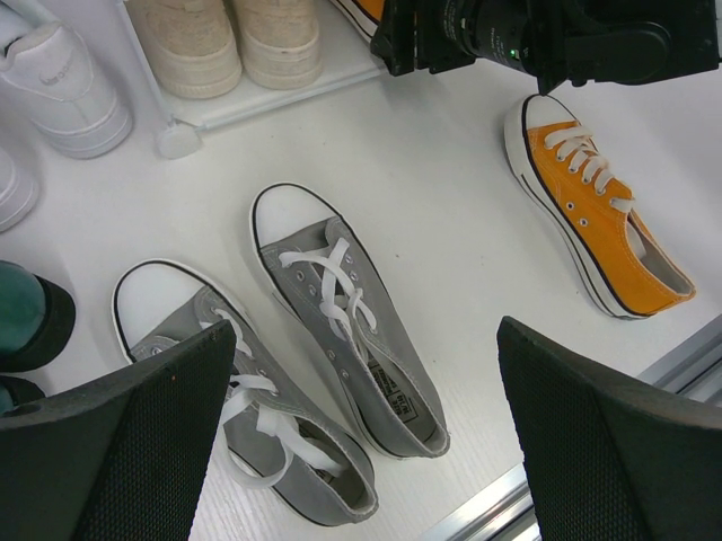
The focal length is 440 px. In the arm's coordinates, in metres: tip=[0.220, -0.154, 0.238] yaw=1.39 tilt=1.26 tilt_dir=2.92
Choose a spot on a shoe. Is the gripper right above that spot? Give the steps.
Shoe: at (299, 453)
Where the gripper would land: (328, 397)
Error right in the picture ~ -0.021 m
Error up in the picture ~ -0.042 m
Picture right, in the arm's axes = (cos(yaw), sin(yaw)) = (cos(1.39), sin(1.39)) = (0.180, 0.984)
Picture up, in the arm's axes = (-sin(yaw), cos(yaw)) = (-0.984, 0.180)
Move = error right * picture right + error up * picture up = -0.021 * (0.180, 0.984) + (-0.042) * (-0.984, 0.180) = (0.038, -0.028) m
Goal = tip + move = (0.220, -0.154) + (0.038, -0.028) = (0.258, -0.182) m
Length of the move = sqrt(0.038**2 + (-0.028)**2) = 0.047 m
Lined up (within 0.02 m)? 0.047 >= 0.02, so no
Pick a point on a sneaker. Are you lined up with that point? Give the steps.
Sneaker: at (630, 278)
Where the gripper would land: (328, 397)
Error right in the picture ~ 0.254 m
Error up in the picture ~ 0.096 m
Picture right, in the arm's axes = (cos(yaw), sin(yaw)) = (cos(1.39), sin(1.39)) = (0.180, 0.984)
Picture up, in the arm's axes = (-sin(yaw), cos(yaw)) = (-0.984, 0.180)
Move = error right * picture right + error up * picture up = 0.254 * (0.180, 0.984) + 0.096 * (-0.984, 0.180) = (-0.049, 0.267) m
Goal = tip + move = (0.220, -0.154) + (-0.049, 0.267) = (0.171, 0.113) m
Length of the move = sqrt((-0.049)**2 + 0.267**2) = 0.271 m
Lined up (within 0.02 m)? 0.271 >= 0.02, so no
